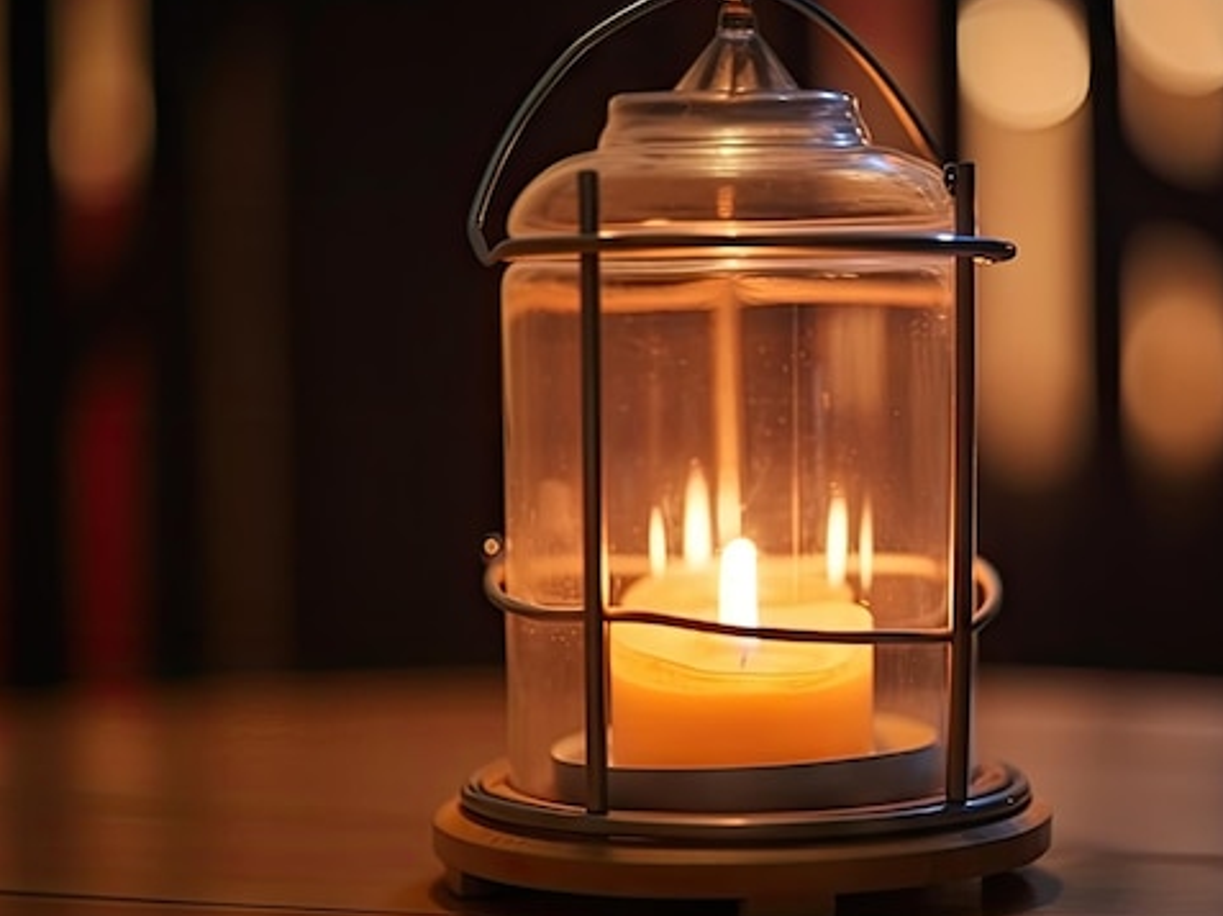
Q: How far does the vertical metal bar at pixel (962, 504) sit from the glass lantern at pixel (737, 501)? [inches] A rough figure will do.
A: Roughly 3 inches in a straight line.
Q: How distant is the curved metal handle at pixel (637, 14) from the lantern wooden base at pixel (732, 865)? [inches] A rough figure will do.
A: I get 9 inches.
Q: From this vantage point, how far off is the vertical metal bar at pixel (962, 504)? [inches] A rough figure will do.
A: Its depth is about 35 inches.
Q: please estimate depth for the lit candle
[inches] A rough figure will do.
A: Its depth is about 35 inches.
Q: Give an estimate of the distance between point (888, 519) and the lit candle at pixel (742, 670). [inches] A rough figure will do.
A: My estimate is 3 inches.
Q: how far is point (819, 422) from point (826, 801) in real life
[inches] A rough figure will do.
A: I get 4 inches.
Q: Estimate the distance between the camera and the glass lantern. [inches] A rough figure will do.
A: It's roughly 38 inches from the lens.
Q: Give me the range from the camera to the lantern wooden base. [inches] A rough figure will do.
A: The camera is 34 inches from the lantern wooden base.
